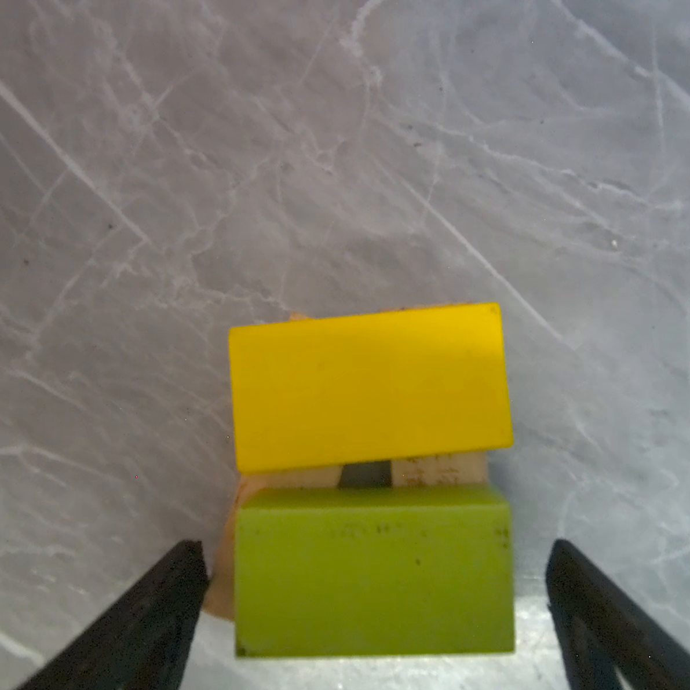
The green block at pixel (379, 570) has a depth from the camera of 8 cm.
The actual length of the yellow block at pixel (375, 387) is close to 6 cm.
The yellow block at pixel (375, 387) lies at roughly 9 cm from the camera.
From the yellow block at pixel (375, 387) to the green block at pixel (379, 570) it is 4 cm.
